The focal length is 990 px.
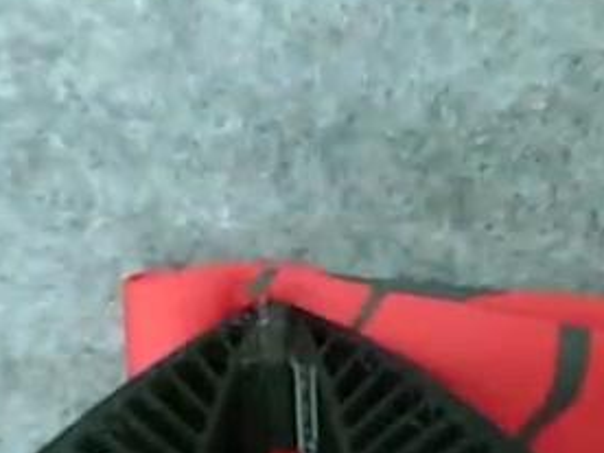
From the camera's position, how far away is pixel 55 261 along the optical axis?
0.12 meters

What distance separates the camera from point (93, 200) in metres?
0.12

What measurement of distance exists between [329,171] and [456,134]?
16 millimetres

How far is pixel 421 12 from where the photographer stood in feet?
0.38

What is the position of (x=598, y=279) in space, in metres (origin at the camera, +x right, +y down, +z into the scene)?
(0.038, 0.007, 0.124)

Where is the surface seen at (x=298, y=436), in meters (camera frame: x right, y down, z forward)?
(0.000, 0.024, 0.115)

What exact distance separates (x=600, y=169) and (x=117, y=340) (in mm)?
64

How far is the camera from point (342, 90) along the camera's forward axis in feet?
0.38

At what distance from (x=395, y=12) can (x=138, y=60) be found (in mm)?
30

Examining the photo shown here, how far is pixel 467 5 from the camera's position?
114 mm

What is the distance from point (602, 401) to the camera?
12.1cm

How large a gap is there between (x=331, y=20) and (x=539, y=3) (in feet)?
0.08

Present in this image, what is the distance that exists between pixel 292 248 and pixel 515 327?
29 mm

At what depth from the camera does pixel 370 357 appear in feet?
0.37

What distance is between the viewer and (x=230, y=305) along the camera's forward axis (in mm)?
123

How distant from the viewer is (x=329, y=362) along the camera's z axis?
115 millimetres

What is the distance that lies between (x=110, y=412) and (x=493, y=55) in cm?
5.9

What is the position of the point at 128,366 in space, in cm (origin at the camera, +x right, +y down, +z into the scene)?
(-2.2, 1.7, 12.6)
